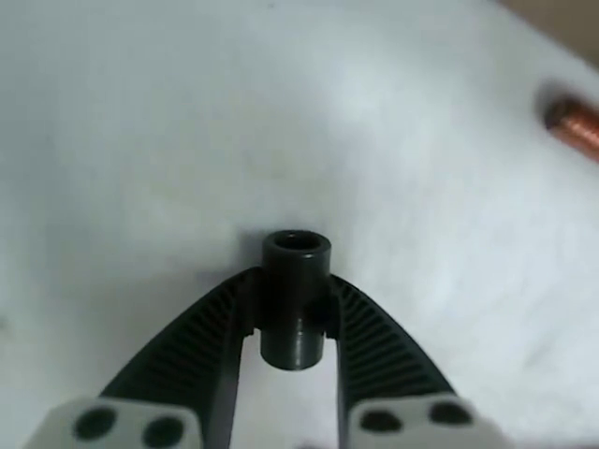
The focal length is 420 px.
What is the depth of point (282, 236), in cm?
13.1
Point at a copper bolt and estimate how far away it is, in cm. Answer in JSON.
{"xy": [573, 124], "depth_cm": 11.3}
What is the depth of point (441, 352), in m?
0.15
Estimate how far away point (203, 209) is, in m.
0.14
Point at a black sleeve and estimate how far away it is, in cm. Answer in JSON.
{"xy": [297, 303], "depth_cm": 11.9}
